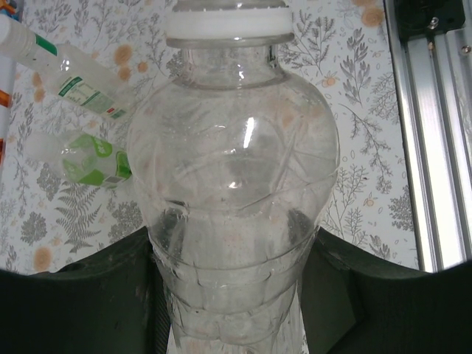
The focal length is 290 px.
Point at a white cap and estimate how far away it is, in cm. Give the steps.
Location: (43, 147)
Edges: (39, 160), (47, 133)
Size in the image = √((47 − 39)² + (160 − 133)²) = 28 px
Real size ≈ 3.3 cm
Distance from the camera = focal length × real size ÷ size in the image = 290 × 3.3 ÷ 28 = 34.2 cm
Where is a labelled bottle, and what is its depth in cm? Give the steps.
Location: (79, 158)
Edges: (27, 139), (130, 176)
Size in the image = √((130 − 27)² + (176 − 139)²) = 109 px
Real size ≈ 14.2 cm
Distance from the camera = focal length × real size ÷ size in the image = 290 × 14.2 ÷ 109 = 37.8 cm
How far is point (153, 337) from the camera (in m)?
0.096
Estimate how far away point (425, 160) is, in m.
0.344
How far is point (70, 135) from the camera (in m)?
0.357
